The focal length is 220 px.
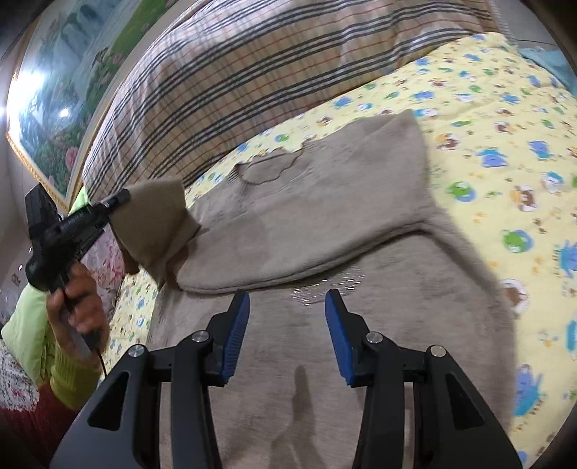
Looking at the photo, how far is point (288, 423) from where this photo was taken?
130mm

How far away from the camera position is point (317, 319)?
18.1 centimetres

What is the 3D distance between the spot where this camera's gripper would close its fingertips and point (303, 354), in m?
0.07

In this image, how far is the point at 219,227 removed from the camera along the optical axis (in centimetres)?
34.5

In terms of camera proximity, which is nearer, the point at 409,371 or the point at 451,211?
the point at 409,371

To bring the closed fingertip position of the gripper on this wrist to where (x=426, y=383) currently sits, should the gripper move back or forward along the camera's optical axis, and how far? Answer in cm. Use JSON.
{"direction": "back", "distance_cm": 7.4}

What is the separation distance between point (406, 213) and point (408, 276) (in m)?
0.06

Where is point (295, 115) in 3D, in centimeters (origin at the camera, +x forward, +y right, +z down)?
(41.1, 1.9, -25.8)

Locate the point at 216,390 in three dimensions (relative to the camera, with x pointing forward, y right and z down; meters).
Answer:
(0.183, -0.072, 0.154)

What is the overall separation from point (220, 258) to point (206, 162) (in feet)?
0.99

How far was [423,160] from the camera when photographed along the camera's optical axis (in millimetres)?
180

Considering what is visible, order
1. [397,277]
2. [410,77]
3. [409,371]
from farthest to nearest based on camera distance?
1. [410,77]
2. [397,277]
3. [409,371]

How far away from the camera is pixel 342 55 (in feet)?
1.00

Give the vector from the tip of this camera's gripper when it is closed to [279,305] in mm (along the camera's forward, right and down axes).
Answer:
(87, -8, 28)

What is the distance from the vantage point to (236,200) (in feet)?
1.19

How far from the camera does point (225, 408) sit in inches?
6.38

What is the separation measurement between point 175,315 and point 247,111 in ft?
1.35

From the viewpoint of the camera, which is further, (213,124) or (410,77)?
(213,124)

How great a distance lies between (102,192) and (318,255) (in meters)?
0.76

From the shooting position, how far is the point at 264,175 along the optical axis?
0.35 m

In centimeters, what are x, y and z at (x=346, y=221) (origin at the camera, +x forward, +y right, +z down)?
(22.0, 6.0, -1.9)

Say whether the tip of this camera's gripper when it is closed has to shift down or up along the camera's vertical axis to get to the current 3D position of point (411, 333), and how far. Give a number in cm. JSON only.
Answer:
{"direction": "down", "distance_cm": 2.4}

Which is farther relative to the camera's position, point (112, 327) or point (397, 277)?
point (112, 327)

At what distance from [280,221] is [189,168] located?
1.174 ft

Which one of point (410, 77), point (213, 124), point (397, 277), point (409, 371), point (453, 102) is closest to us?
point (409, 371)

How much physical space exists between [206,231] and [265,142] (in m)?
0.20

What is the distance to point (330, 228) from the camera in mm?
229
